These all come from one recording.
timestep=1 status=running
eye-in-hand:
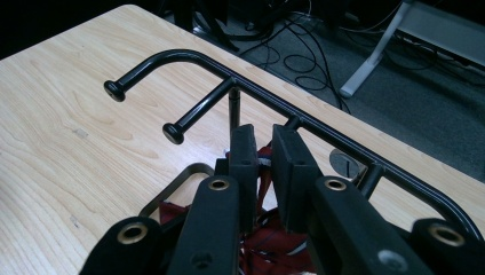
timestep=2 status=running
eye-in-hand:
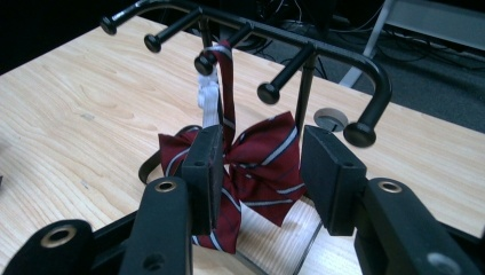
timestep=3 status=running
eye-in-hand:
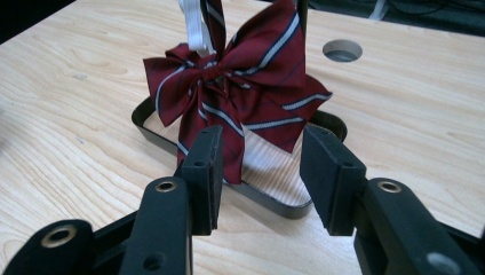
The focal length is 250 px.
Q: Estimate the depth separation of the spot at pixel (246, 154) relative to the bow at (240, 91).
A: 2.2 inches
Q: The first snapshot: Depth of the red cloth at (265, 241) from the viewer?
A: 6.7 inches
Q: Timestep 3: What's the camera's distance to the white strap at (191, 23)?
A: 6.5 inches
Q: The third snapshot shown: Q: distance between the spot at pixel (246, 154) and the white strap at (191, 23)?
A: 4.8 inches
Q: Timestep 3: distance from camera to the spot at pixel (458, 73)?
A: 10.9 inches
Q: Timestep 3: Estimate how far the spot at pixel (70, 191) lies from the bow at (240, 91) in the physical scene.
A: 8.0 inches
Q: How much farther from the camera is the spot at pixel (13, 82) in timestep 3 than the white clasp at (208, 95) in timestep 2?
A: 7.6 inches
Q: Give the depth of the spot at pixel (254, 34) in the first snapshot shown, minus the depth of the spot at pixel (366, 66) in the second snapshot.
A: 57.4 inches
